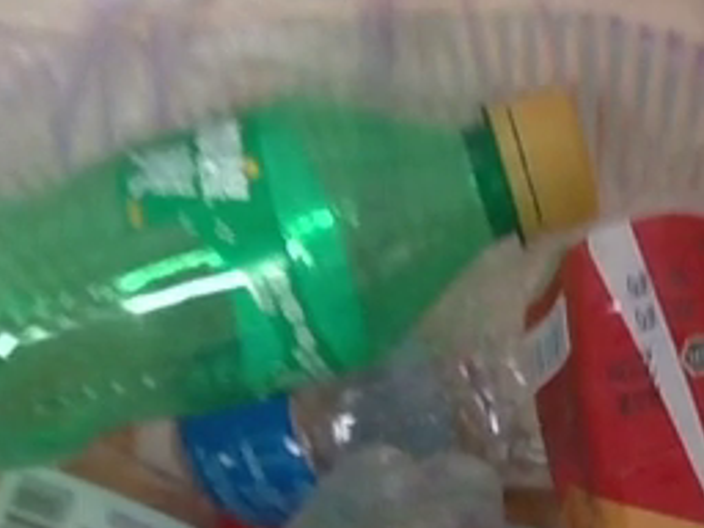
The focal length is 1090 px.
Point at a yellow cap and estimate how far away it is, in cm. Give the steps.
Location: (540, 136)
Edge pixels: (527, 94), (565, 226)
Size in the image = √((565 − 527)² + (226 − 94)²) = 137 px
True size ≈ 2.9 cm
Depth = focal length × true size ÷ size in the image = 1090 × 2.9 ÷ 137 = 23.1 cm
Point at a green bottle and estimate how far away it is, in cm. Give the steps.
Location: (246, 257)
Edge pixels: (177, 132), (259, 397)
Size in the image = √((259 − 177)² + (397 − 132)²) = 277 px
True size ≈ 5.7 cm
Depth = focal length × true size ÷ size in the image = 1090 × 5.7 ÷ 277 = 22.4 cm
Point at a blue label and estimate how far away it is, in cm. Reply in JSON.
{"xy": [246, 452], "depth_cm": 28.1}
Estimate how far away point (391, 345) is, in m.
0.24
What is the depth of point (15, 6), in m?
0.22
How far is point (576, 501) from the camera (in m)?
0.20
